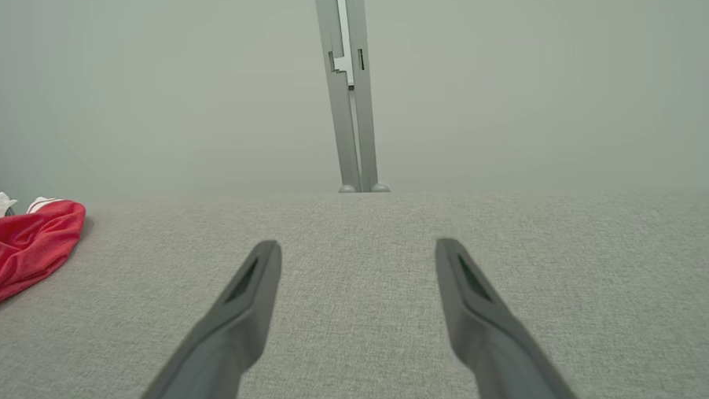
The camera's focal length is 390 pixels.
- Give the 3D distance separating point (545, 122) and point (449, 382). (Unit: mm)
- 605 mm.
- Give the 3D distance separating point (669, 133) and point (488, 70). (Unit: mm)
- 329 mm.
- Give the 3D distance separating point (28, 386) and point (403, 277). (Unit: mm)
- 287 mm.
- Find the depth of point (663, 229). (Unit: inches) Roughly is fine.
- 14 in.
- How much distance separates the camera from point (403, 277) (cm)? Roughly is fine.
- 31 cm.
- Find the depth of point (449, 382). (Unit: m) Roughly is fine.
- 0.22 m.
